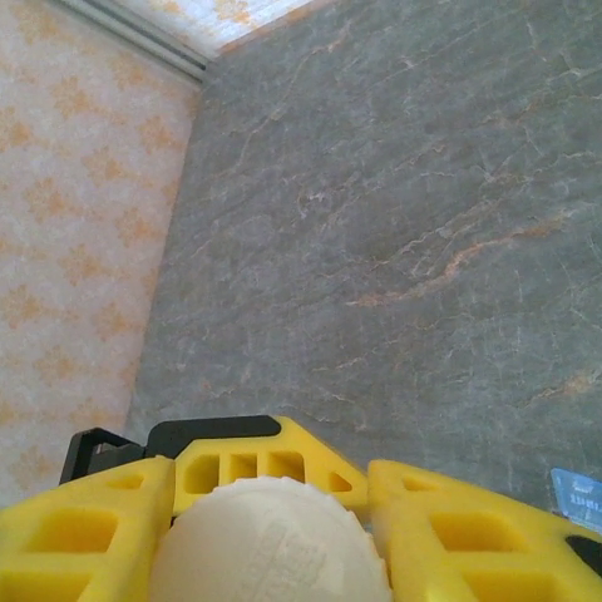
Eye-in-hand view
> what sideways move puts the gripper in line with the bottle cap at <271, 546>? Tell me briefly.
Just about 0.1 cm left.
> What depth does the camera see the bottle cap at <271, 546> at? Tell me briefly.
Roughly 7.3 cm.
